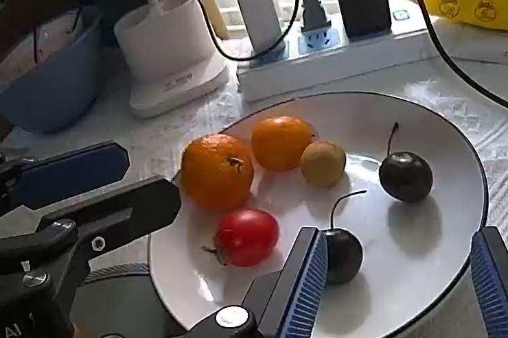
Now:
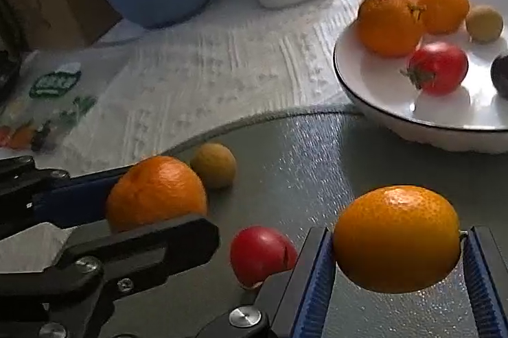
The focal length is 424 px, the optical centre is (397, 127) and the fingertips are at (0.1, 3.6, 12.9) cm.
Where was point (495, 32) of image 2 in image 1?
[334, 176]
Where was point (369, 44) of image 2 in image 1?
[194, 197]
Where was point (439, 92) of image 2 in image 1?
[250, 270]
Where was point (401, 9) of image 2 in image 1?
[220, 162]
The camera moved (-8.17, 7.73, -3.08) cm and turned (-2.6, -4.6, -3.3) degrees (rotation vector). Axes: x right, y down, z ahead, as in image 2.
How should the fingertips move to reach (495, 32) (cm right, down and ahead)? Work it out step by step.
In image 1: (334, 176)
Lens distortion: small
With the camera's turn undone = (334, 176) rotated by (2.6, 4.6, 3.3) degrees = (367, 154)
Shift in x = 367 − 495 = -128 px
Pixels from centre = 367 − 397 = -30 px
Depth = (focal length × move right − pixels from centre × move ahead) / shift = (424 × (-8.17) − (-30) × (-3.08)) / (-128) = (-3464.08 − 92.4) / (-128) = -3556.48 / (-128) = 27.8 cm
Right of the camera ≈ 6.6 cm
Down from the camera ≈ -6.4 cm
Offset = (right, down, depth) − fingertips = (6.6, -6.4, 27.8) − (0.1, 3.6, 12.9) = (6.5, -10.0, 14.9) cm
Between the fingers? no
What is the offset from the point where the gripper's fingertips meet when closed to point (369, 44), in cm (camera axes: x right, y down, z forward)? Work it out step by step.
In image 1: (194, 197)
Lens distortion: too large to triangulate
Estimated depth ≈ 26.3 cm
Right of the camera ≈ -1.8 cm
Down from the camera ≈ -5.3 cm
Offset = (right, down, depth) − fingertips = (-1.8, -5.3, 26.3) − (0.1, 3.6, 12.9) = (-1.9, -8.9, 13.4) cm
Between the fingers? no
